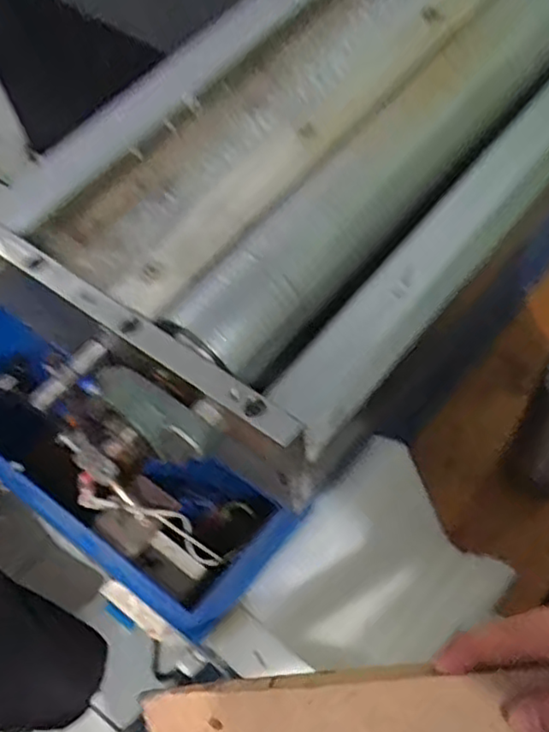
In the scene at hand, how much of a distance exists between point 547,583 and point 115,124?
0.62 metres

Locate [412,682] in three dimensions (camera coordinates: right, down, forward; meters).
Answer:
(0.067, 0.153, 0.299)

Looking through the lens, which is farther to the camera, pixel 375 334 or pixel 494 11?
pixel 494 11

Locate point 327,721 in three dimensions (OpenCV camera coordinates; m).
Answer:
(0.027, 0.184, 0.320)

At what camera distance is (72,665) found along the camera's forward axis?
2.613ft

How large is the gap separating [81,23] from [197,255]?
78.2cm

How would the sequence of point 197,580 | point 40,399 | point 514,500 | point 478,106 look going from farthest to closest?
point 514,500
point 478,106
point 197,580
point 40,399

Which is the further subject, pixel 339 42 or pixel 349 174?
pixel 339 42

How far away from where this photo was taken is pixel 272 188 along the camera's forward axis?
518mm

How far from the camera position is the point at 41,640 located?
2.595 feet

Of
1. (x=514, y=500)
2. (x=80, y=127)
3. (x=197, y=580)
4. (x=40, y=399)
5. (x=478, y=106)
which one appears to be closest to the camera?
(x=40, y=399)

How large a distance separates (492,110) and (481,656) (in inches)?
18.11

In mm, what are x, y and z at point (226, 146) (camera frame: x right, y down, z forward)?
(-41, -190, 624)

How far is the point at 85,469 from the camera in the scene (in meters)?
0.43

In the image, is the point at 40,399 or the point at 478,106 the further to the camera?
the point at 478,106

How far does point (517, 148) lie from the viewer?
0.60m

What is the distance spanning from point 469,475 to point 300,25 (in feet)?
1.56

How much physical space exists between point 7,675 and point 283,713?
23.36 inches

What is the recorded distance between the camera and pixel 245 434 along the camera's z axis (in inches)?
15.89

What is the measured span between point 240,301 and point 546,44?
0.36 m

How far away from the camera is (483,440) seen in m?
0.69

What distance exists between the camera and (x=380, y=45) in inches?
26.14

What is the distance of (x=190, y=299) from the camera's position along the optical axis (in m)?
0.46
